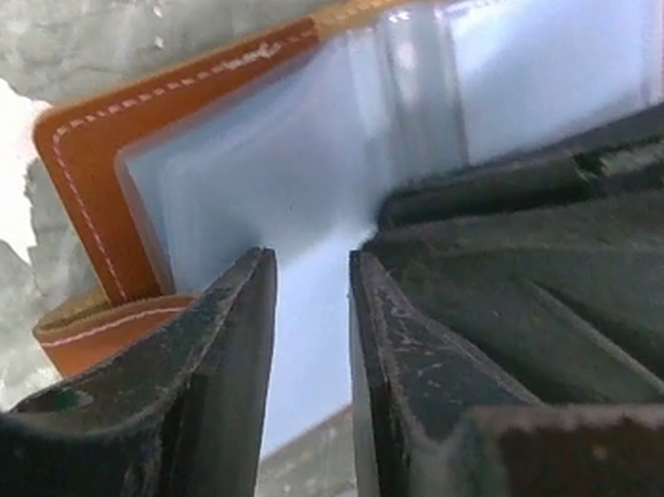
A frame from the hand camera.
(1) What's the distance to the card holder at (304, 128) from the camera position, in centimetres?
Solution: ~15.5 centimetres
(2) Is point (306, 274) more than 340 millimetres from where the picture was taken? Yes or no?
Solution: No
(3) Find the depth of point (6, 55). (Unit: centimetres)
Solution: ~13.0 centimetres
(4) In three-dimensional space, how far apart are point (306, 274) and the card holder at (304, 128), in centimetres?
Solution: ~3.5 centimetres
